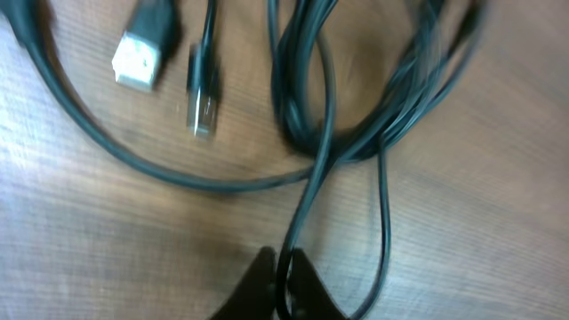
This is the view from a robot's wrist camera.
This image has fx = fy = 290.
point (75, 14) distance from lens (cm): 10
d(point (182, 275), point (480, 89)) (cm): 20
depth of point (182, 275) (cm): 10
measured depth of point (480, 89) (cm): 18
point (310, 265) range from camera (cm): 8
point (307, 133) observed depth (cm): 12
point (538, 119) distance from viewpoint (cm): 21
